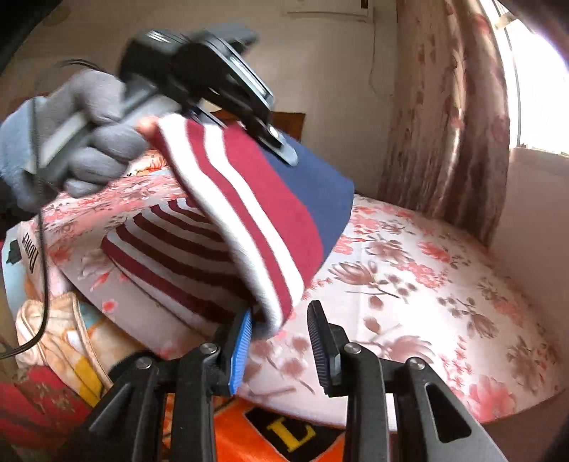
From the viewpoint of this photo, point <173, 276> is 18.4 centimeters away.
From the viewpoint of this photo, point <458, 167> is 46.4 centimeters away.
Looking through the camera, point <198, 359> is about 6.8 centimeters away.
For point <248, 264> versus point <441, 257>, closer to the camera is point <248, 264>.
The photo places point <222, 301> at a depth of 16.6 centimeters.
